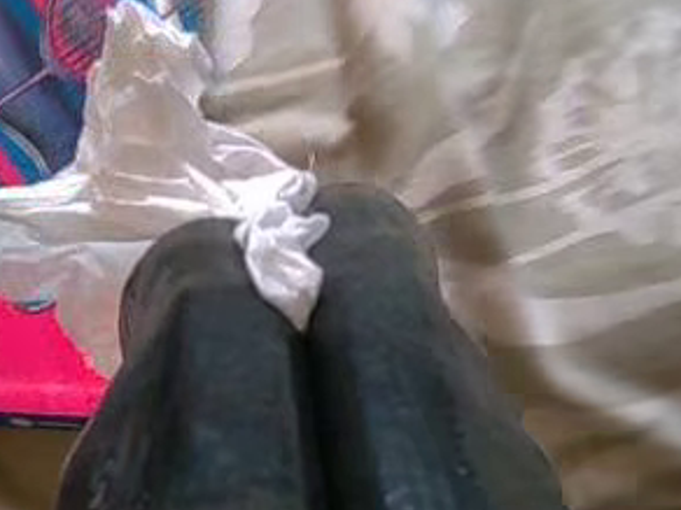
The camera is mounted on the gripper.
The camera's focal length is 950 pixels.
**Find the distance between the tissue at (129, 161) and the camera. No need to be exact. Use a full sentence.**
In this image, the depth of the tissue at (129, 161) is roughly 4 in.

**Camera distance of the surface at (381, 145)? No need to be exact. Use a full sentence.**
Relative to the camera, the surface at (381, 145) sits at a depth of 9 in.

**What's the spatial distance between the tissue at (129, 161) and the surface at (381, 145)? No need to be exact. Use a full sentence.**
distance from the tissue at (129, 161) to the surface at (381, 145) is roughly 5 in

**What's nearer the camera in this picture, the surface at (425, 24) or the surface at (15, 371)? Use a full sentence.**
The nearer to the camera, of the surface at (425, 24) and the surface at (15, 371), is the surface at (15, 371).

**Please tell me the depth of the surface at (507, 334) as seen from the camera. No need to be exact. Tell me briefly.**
The depth at the surface at (507, 334) is 9 in.

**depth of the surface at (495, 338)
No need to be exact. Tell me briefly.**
The surface at (495, 338) is at a depth of 9 in.

